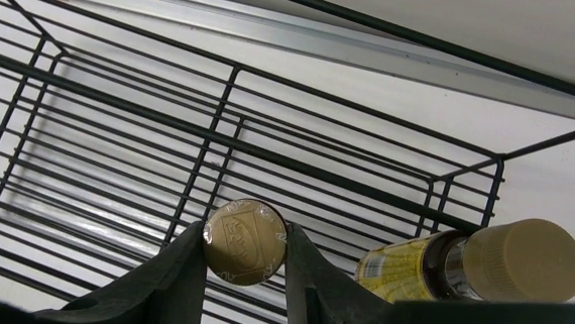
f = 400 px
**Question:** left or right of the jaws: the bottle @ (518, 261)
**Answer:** right

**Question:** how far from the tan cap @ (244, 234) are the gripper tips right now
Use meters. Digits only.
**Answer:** 0.016

